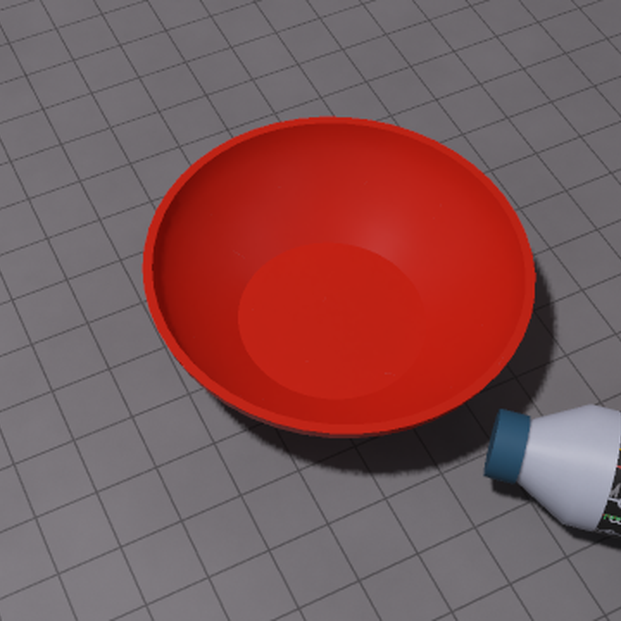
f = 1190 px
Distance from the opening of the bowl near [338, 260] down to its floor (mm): 46mm
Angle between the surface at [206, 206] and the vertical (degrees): 36°
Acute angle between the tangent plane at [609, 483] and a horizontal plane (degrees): 40°
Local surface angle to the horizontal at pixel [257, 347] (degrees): 1°
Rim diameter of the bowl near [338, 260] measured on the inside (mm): 168mm
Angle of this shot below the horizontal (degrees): 56°
